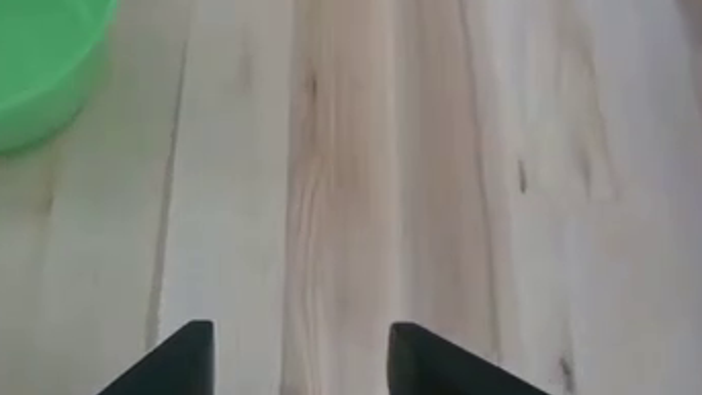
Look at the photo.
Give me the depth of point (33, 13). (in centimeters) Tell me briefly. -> Approximately 26.0 cm.
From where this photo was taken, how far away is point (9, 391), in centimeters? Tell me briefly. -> 20.1 cm from the camera.
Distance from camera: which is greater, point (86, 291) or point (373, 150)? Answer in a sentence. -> Point (373, 150) is farther.
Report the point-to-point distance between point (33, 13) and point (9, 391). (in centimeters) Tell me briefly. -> Around 15.4 cm.
